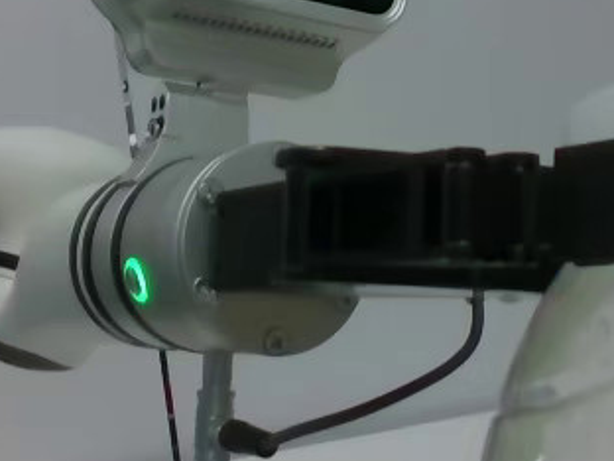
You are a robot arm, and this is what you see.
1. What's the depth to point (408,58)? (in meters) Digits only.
0.768
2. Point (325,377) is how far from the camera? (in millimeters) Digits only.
807
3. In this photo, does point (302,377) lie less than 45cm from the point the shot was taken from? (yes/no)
no
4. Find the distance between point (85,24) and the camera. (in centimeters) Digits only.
72.7
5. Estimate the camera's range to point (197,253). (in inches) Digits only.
9.7
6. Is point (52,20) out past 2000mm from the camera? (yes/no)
no
